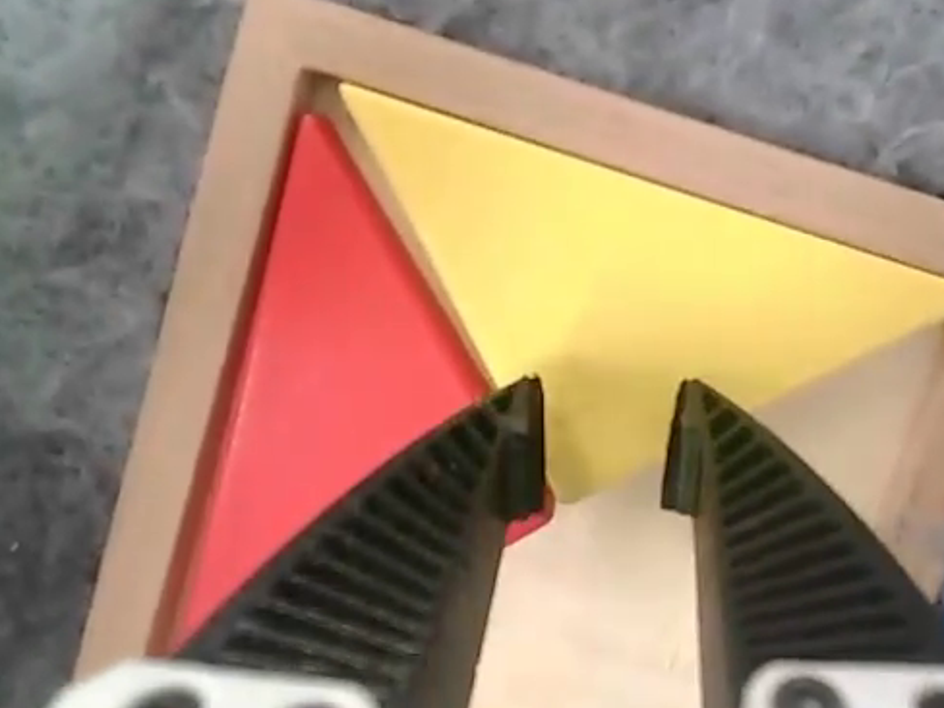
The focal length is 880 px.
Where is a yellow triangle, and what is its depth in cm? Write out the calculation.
Position in the image: (600, 279)
Edge pixels: (560, 497), (662, 186)
Span in pixels = √((662 − 560)² + (497 − 186)²) = 327 px
Physical span ≈ 4.8 cm
Depth = focal length × physical span ÷ span in pixels = 880 × 4.8 ÷ 327 = 12.9 cm
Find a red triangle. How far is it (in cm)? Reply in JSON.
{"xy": [354, 364], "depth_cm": 12.8}
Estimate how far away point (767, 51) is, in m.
0.130
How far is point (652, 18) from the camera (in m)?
0.130
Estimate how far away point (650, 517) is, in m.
0.133
